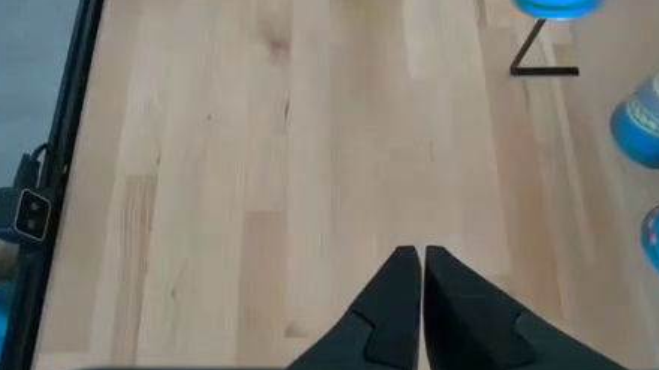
How far does the spot at (423, 59) lie from the point of view of this shot?
In camera coordinates, the spot at (423, 59) has a depth of 595 mm.
How far does the spot at (129, 298) lie from the point of view of this shot?
In camera coordinates, the spot at (129, 298) has a depth of 493 mm.
How far does the spot at (270, 322) lie from the point of view of this shot?
In camera coordinates, the spot at (270, 322) has a depth of 483 mm.
How far does the spot at (96, 101) lie from the point of view of this shot?
In camera coordinates, the spot at (96, 101) has a depth of 577 mm.
How far does the spot at (111, 331) lie from the point of view of this shot?
In camera coordinates, the spot at (111, 331) has a depth of 482 mm.
